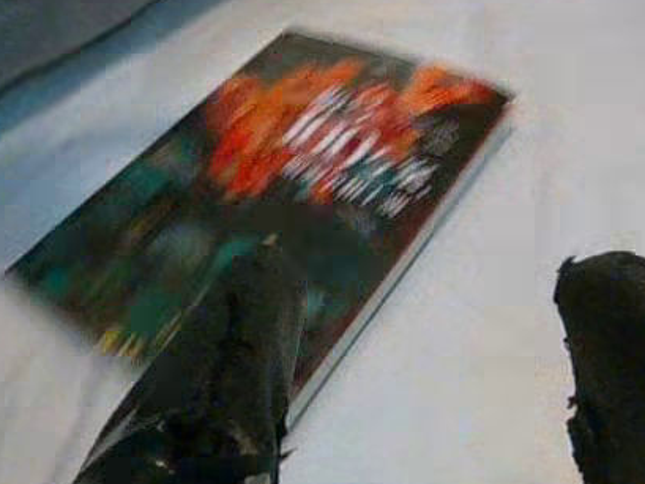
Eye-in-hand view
The depth of the spot at pixel <218, 199> is 29.9 centimeters.
Seen from the camera, the spot at pixel <612, 394> lies at a depth of 7.8 centimeters.
The spot at pixel <305, 93> appears at a camera distance of 33.3 centimeters.
In the real scene, the spot at pixel <371, 177> and the spot at pixel <612, 394> are separated by 21.8 centimeters, point to point.
The spot at pixel <365, 245> appears at a camera distance of 27.1 centimeters.
The spot at pixel <472, 175> lies at roughly 30.2 centimeters from the camera.
